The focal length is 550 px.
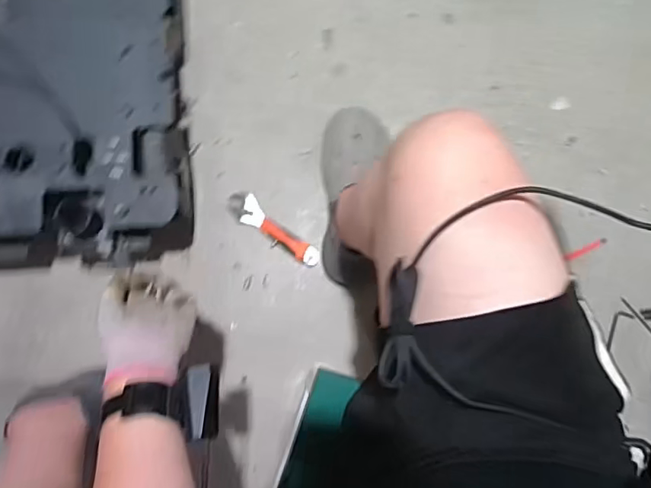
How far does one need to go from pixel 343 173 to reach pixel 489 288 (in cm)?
49.5

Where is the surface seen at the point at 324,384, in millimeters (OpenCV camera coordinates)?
(0, 162, 634)

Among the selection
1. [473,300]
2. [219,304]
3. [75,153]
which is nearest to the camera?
[473,300]

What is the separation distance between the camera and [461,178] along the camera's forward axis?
1.461 feet

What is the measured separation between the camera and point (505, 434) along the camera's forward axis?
445mm

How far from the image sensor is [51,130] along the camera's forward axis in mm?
802

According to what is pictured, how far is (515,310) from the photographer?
429mm

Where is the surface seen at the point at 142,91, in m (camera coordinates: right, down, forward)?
(-0.266, -0.223, 0.816)

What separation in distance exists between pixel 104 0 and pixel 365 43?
1.441 feet

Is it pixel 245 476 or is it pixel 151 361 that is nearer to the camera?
pixel 151 361

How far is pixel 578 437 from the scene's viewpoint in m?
0.418

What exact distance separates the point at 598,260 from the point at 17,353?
1019mm

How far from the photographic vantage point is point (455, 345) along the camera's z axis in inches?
17.41

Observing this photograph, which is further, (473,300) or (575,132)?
(575,132)

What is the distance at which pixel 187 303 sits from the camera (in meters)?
0.635

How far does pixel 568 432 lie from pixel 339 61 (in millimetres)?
784

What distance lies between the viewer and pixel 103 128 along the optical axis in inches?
31.19

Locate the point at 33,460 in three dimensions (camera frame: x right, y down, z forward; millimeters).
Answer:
(-349, 261, 684)

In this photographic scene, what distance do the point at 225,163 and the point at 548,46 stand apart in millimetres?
633

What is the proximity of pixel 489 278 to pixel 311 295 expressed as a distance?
534 mm

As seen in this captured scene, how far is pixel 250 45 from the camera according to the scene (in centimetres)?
99.1

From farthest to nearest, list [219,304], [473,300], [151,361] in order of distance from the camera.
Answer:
1. [219,304]
2. [151,361]
3. [473,300]

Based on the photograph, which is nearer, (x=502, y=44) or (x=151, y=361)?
(x=151, y=361)
